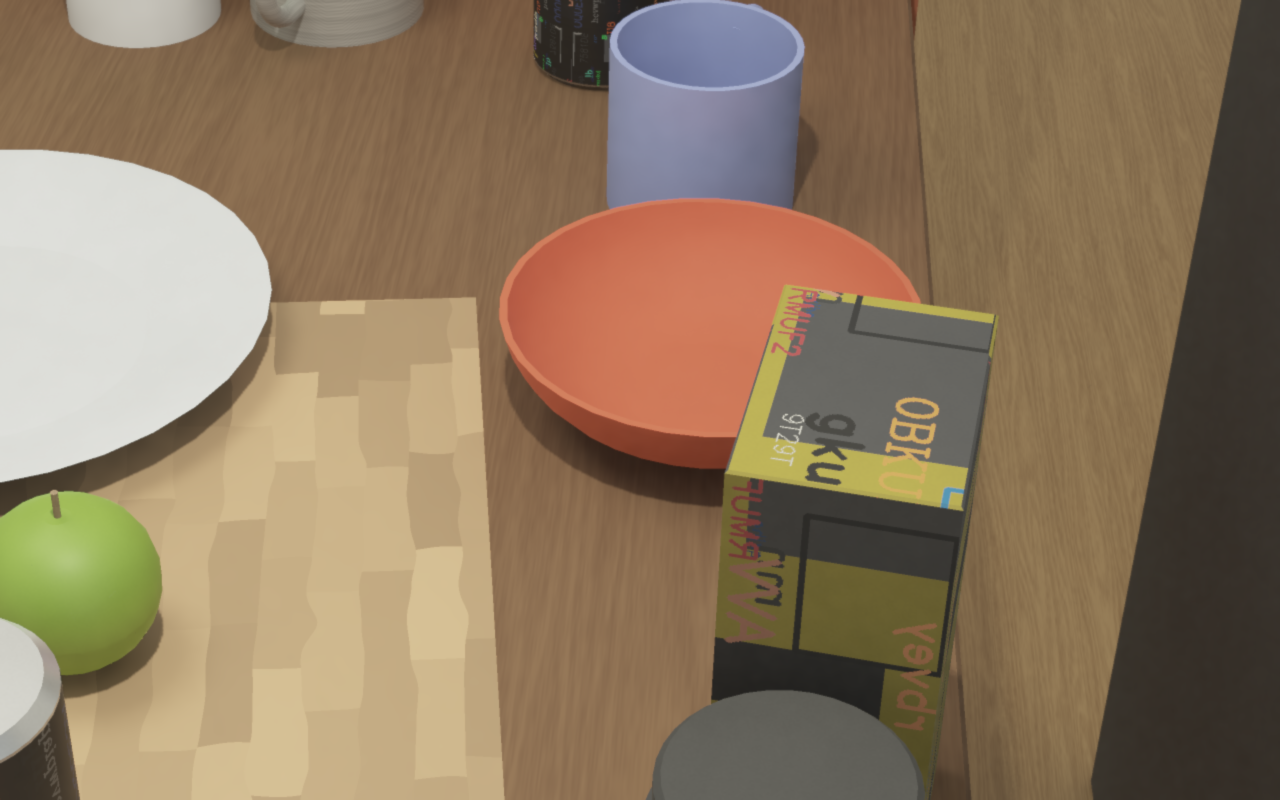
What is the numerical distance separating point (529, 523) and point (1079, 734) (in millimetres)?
941

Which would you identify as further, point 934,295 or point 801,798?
point 934,295

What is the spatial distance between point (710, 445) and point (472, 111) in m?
0.329

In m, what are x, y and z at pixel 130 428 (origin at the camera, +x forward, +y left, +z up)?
(0.903, 0.192, -0.011)

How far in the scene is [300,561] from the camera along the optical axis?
87.2 cm

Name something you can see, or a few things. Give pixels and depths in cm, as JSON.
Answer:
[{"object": "mug", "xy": [703, 123], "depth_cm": 101.3}]

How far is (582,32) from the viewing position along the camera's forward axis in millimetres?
1140

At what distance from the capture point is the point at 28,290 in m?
1.002

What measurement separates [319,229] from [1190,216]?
1.441 meters

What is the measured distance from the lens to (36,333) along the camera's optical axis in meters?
0.977

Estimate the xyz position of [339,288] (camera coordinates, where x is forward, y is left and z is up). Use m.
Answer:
(1.017, 0.127, 0.047)

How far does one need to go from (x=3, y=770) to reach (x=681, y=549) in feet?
1.044

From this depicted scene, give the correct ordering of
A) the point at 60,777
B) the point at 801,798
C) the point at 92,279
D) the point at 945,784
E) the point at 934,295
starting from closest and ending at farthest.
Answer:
the point at 801,798, the point at 60,777, the point at 945,784, the point at 92,279, the point at 934,295

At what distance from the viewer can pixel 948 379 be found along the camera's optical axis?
0.662 meters

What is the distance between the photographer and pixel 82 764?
78.7 cm

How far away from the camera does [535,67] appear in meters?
1.179

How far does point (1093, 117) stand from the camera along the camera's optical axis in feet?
8.124

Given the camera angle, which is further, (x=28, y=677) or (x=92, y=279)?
(x=92, y=279)
